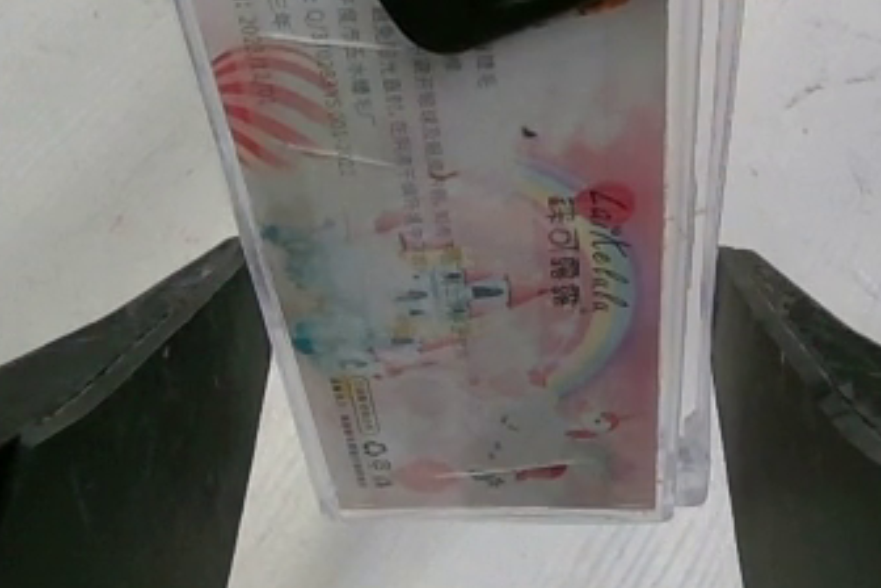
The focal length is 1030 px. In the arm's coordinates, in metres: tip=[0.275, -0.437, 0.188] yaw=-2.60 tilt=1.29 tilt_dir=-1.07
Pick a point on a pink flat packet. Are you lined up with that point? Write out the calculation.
Pink flat packet: pixel (473, 174)
Where the gripper would land if lowered vertically: (491, 270)
Gap right in the image: about -0.006 m
Gap up in the image: about 0.004 m
Image right, in the arm's axes = (cos(yaw), sin(yaw)) = (cos(-2.60), sin(-2.60)) = (-0.857, -0.516)
Image up, in the arm's axes = (-sin(yaw), cos(yaw)) = (0.516, -0.857)
Move = gap right * image right + gap up * image up = -0.006 * (-0.857, -0.516) + 0.004 * (0.516, -0.857) = (0.007, 0.000) m
Goal = tip + move = (0.275, -0.437) + (0.007, 0.000) = (0.282, -0.437) m
Length of the move = sqrt(0.007^2 + 0.000^2) = 0.007 m
Lined up (within 0.02 m)? 0.007 < 0.02, so yes
